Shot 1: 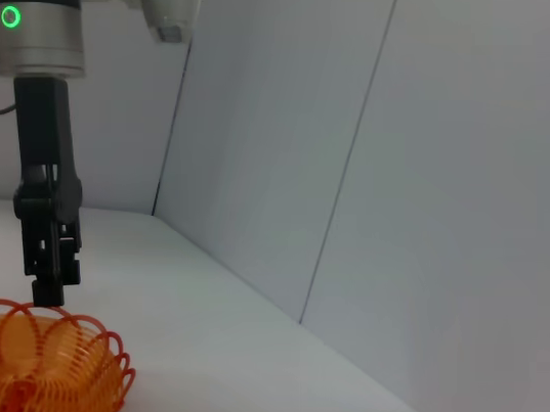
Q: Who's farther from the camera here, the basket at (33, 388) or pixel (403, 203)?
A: Pixel (403, 203).
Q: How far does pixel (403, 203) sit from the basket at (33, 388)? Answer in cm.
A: Approximately 33.8 cm.
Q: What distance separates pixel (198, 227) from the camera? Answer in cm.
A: Approximately 85.2 cm.
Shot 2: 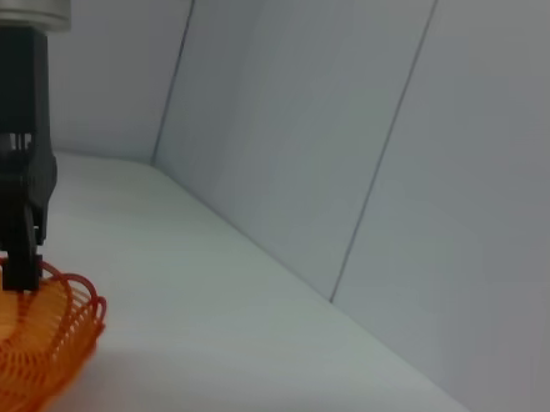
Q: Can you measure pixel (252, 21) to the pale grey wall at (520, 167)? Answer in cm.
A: Approximately 37.2 cm.
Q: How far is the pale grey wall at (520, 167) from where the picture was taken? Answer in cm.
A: Approximately 51.1 cm.
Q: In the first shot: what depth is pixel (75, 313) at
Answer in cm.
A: Approximately 55.8 cm.
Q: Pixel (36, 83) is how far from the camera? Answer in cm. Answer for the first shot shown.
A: Approximately 39.4 cm.
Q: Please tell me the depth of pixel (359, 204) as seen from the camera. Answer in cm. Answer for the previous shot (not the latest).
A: Approximately 60.6 cm.
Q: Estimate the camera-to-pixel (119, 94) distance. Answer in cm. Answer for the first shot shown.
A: Approximately 86.7 cm.
